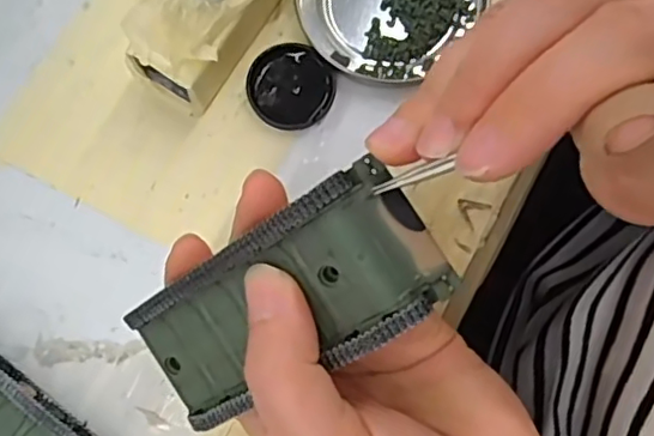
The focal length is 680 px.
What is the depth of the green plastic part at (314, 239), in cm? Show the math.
Edges: (169, 381), (422, 221)
True size: about 8.5 cm
Apparent size = sqrt((422 - 169)^2 + (381 - 221)^2) = 299 px
Depth = focal length * true size / apparent size = 680 * 8.5 / 299 = 19.3 cm
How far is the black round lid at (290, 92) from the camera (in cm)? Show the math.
Edges: (245, 87), (336, 87)
True size: about 3.7 cm
Apparent size = 336 - 245 = 91 px
Depth = focal length * true size / apparent size = 680 * 3.7 / 91 = 27.6 cm
